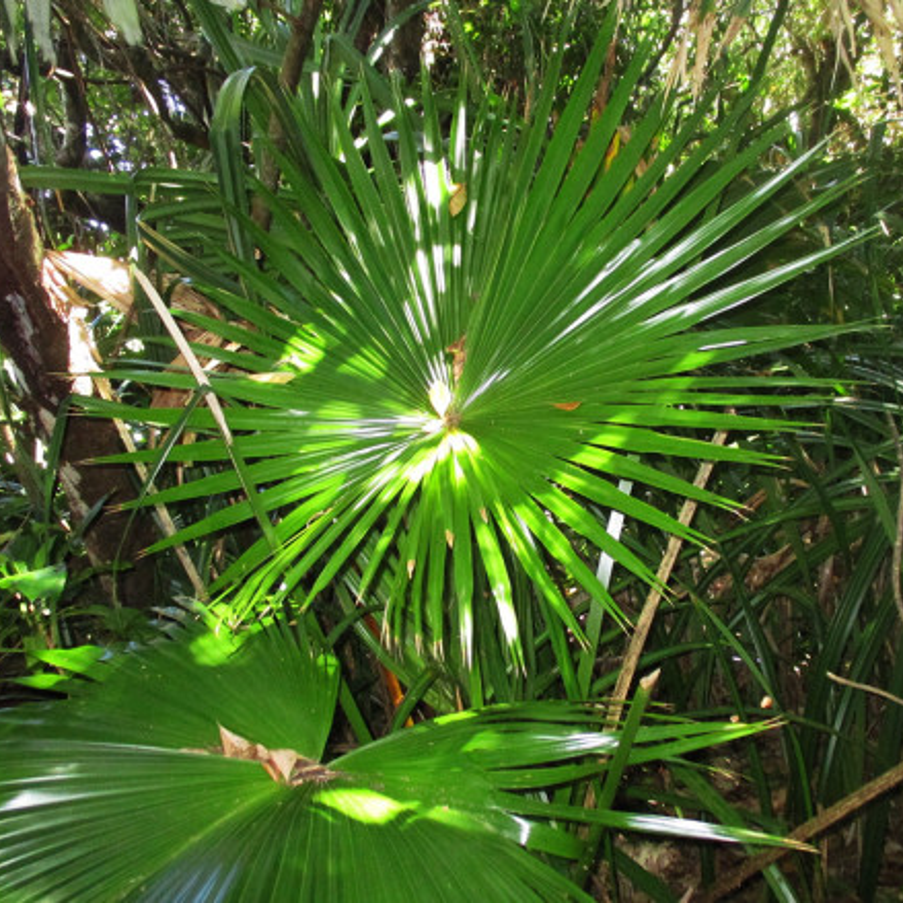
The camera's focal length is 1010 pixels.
What's the camera depth reading for point column 227, row 690?
Answer:
Around 1.38 m
For this image, determine the depth of the thin tree branch at column 657, row 593.
Answer:
Around 1.40 m
What's the distance to point column 504, row 486 from the camera position?
Answer:
Around 1.29 m
Work out how far the thin tree branch at column 657, row 593 is from point column 326, row 231.
Answer:
Around 0.70 m
Determine the distance from point column 449, row 330 to point column 504, row 486.
Answer:
Around 0.29 m
What distance separates point column 449, row 330 from the camera?
Answer:
Around 1.47 m
